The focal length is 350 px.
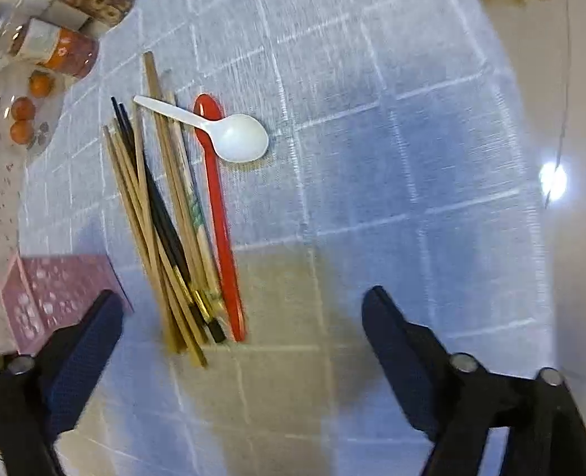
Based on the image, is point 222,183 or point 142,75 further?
point 142,75

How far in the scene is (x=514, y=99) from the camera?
165mm

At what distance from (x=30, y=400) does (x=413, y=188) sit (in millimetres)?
202

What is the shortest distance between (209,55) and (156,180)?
0.119 m

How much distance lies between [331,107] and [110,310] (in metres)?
0.181

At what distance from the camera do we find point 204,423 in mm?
260

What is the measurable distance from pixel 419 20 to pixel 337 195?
0.434 ft

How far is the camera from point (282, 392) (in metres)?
0.229

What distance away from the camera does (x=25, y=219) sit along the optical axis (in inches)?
15.80

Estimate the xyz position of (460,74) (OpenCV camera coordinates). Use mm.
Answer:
(108, -96, 177)

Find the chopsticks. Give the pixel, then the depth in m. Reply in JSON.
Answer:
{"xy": [186, 219], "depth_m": 0.259}

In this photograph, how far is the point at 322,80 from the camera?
0.707ft

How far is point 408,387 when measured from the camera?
0.084m

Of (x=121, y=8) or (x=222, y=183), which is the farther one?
(x=121, y=8)

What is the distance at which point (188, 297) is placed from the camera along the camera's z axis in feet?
0.851

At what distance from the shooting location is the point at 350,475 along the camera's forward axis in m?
0.206

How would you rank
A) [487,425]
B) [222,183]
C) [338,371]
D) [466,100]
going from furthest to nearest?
[222,183]
[338,371]
[466,100]
[487,425]

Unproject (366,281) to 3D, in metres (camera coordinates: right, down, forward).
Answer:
(0.045, 0.027, 0.207)
